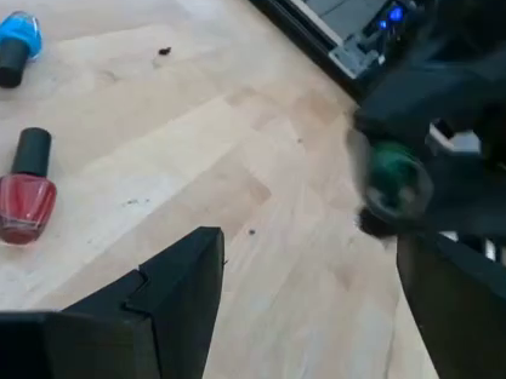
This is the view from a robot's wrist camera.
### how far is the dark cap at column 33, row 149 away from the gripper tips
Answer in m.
0.163 m

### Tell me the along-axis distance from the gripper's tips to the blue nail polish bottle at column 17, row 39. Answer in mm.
153 mm

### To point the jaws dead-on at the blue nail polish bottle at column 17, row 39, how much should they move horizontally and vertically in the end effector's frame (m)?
0.167 m left, 0.047 m up

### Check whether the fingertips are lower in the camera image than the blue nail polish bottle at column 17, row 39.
yes

